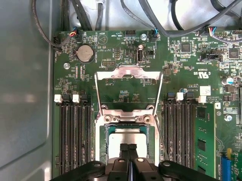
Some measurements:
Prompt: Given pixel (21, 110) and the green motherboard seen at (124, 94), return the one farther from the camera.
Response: The green motherboard seen at (124, 94).

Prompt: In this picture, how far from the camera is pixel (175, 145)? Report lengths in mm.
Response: Approx. 176 mm.

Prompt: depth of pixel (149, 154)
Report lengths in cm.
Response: Approx. 17.6 cm.

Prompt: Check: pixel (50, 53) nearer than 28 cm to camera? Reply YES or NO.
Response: YES.

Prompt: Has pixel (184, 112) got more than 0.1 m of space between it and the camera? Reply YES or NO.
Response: YES.

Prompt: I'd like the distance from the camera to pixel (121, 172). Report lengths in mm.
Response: Approx. 93 mm.

